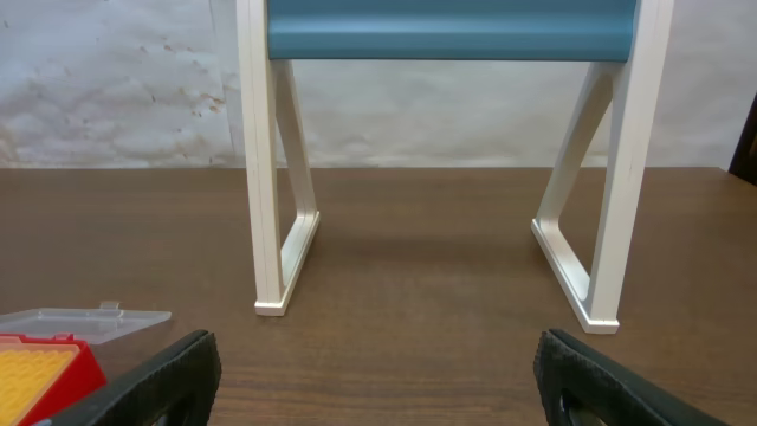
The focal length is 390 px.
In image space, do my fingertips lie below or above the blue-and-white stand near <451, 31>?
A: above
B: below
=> B: below
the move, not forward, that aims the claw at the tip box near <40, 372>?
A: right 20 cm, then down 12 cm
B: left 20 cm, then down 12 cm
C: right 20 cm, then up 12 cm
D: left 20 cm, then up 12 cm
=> B: left 20 cm, then down 12 cm
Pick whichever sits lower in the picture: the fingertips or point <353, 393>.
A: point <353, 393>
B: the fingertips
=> A: point <353, 393>
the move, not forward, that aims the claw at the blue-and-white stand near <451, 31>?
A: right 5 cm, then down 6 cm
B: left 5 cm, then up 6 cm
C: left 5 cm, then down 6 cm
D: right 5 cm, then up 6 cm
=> D: right 5 cm, then up 6 cm
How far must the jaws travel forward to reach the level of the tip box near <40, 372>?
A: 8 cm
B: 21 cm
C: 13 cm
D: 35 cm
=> A: 8 cm
